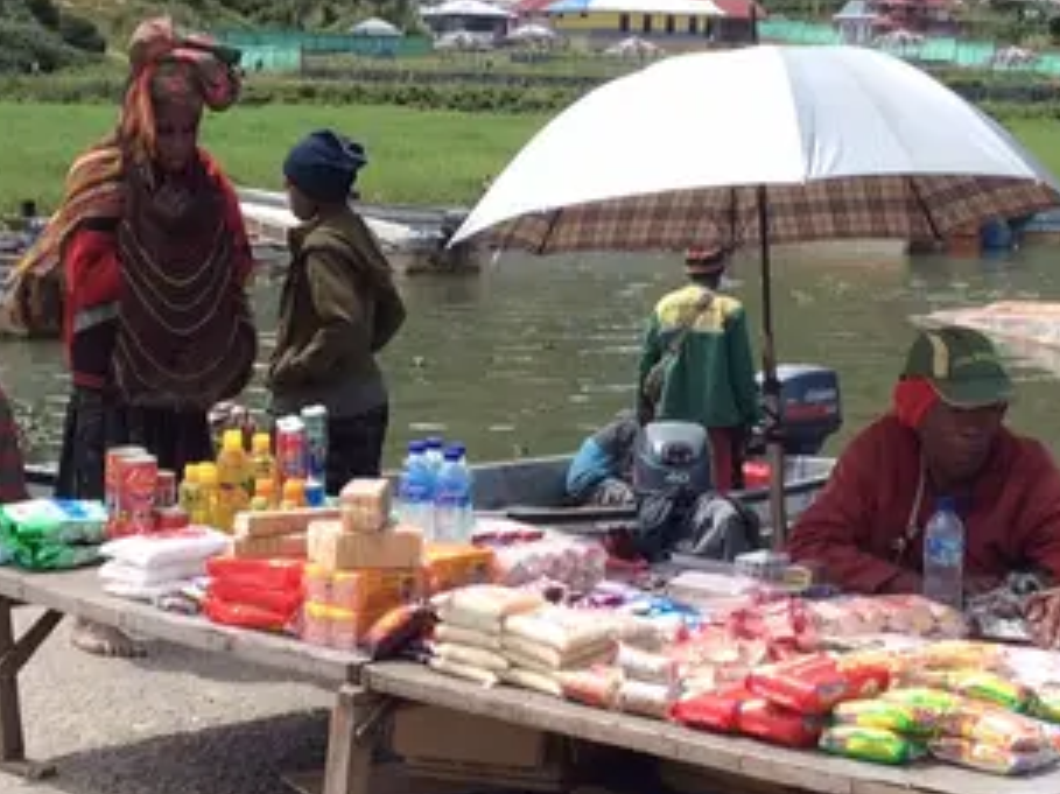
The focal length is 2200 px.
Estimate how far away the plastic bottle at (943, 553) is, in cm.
595.1
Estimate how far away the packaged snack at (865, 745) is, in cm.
445.7
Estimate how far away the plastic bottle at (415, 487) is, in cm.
604.7
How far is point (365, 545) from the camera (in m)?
5.465
